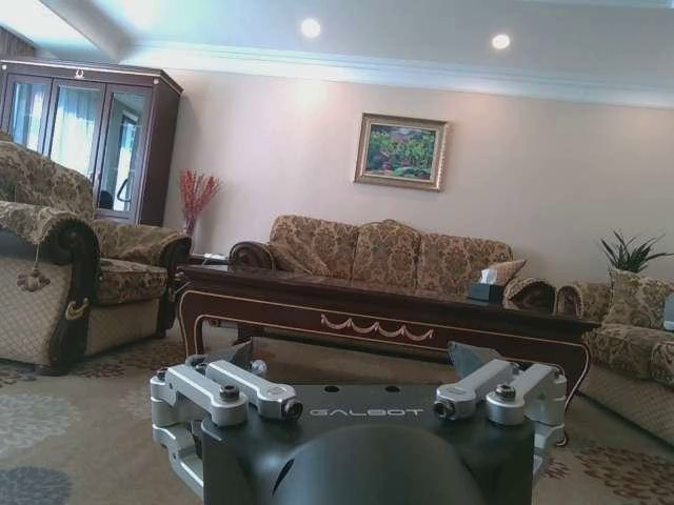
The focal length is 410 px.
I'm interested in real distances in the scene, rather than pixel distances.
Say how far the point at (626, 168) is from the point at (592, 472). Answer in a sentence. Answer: The distance from the point at (626, 168) to the point at (592, 472) is 3.10 m.
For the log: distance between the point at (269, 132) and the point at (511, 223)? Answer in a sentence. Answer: As the crow flies, the point at (269, 132) to the point at (511, 223) is 2.34 m.
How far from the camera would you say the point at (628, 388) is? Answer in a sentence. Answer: The estimated depth of the point at (628, 388) from the camera is 1.89 m.
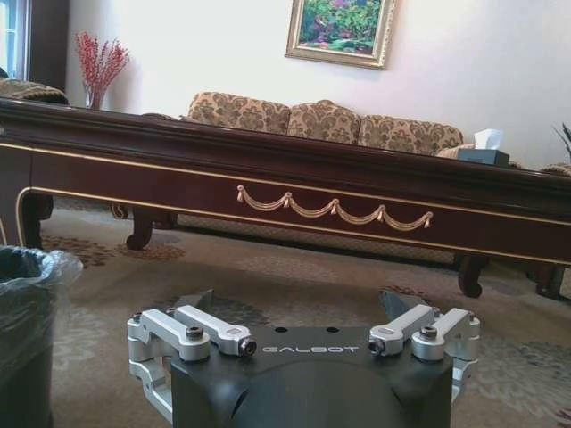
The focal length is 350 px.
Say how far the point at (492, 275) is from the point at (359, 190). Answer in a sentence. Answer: The distance from the point at (492, 275) to the point at (359, 190) is 1.63 m.
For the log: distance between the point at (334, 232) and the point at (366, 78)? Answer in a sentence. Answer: As the crow flies, the point at (334, 232) to the point at (366, 78) is 2.30 m.
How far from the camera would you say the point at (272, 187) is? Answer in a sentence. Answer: The estimated depth of the point at (272, 187) from the camera is 0.79 m.
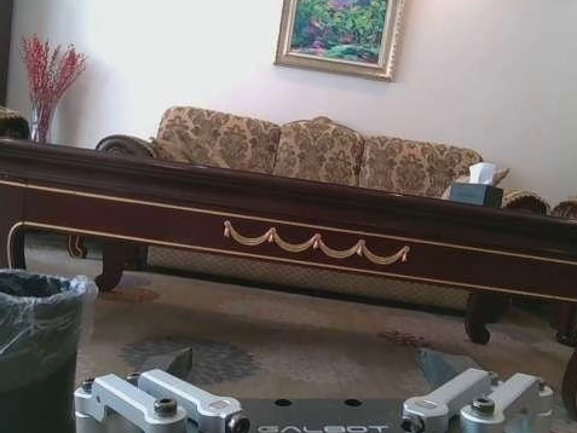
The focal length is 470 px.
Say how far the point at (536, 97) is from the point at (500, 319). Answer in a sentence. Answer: The distance from the point at (536, 97) to the point at (500, 319) is 1.65 m.
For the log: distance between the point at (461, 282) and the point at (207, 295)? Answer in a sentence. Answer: As the crow flies, the point at (461, 282) to the point at (207, 295) is 1.18 m.
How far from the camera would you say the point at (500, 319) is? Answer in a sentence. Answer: The estimated depth of the point at (500, 319) from the camera is 2.35 m.
